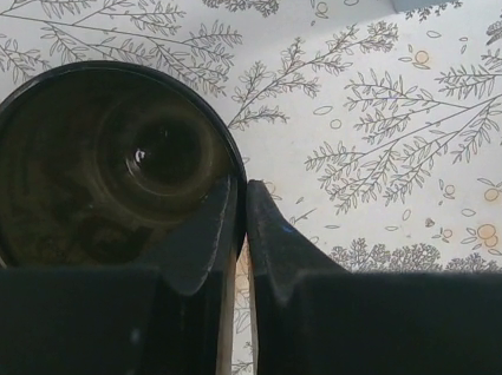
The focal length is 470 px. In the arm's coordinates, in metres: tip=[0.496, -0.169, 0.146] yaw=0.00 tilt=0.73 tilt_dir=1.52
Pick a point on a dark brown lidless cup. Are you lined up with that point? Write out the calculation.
Dark brown lidless cup: pixel (102, 152)
Spot straight below the gripper: (235, 132)
Gap right in the picture ≈ -0.058 m
Gap up in the picture ≈ 0.002 m
Picture right, in the arm's axes = (cos(yaw), sin(yaw)) = (cos(0.00), sin(0.00)) = (1.000, 0.000)
Picture up, in the arm's axes = (-sin(yaw), cos(yaw)) = (0.000, 1.000)
Move = gap right · picture right + gap up · picture up = -0.058 · (1.000, 0.000) + 0.002 · (0.000, 1.000) = (-0.058, 0.002) m
Goal = tip + move = (0.496, -0.169) + (-0.058, 0.002) = (0.438, -0.167) m
Length of the move = √((-0.058)² + 0.002²) = 0.058 m
Lined up (within 0.02 m)? 0.058 ≥ 0.02, so no
